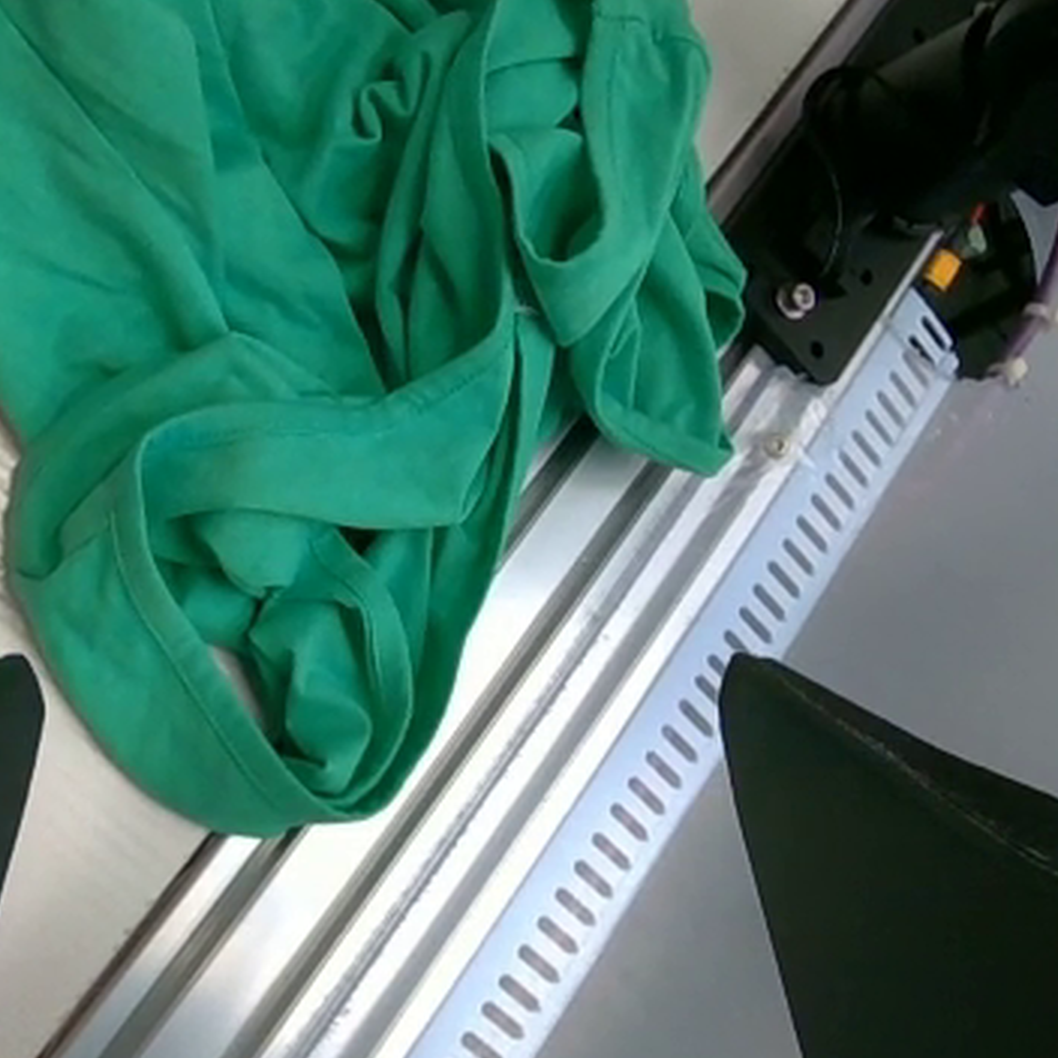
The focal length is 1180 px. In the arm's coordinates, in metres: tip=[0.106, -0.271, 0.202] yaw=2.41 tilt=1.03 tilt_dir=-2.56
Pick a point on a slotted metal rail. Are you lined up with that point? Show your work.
Slotted metal rail: pixel (623, 801)
Where the gripper would land if lowered vertically: (120, 666)
Offset right in the picture ≈ 0.171 m
Offset up in the picture ≈ -0.045 m
Picture right, in the arm's axes = (cos(yaw), sin(yaw)) = (cos(2.41), sin(2.41)) = (-0.744, 0.668)
Picture up, in the arm's axes = (-sin(yaw), cos(yaw)) = (-0.668, -0.744)
Move = offset right × picture right + offset up × picture up = 0.171 × (-0.744, 0.668) + (-0.045) × (-0.668, -0.744) = (-0.097, 0.148) m
New position = tip + move = (0.106, -0.271) + (-0.097, 0.148) = (0.009, -0.123) m
Distance to move = √((-0.097)² + 0.148²) = 0.177 m
Lined up (within 0.02 m)? 0.177 ≥ 0.02, so no
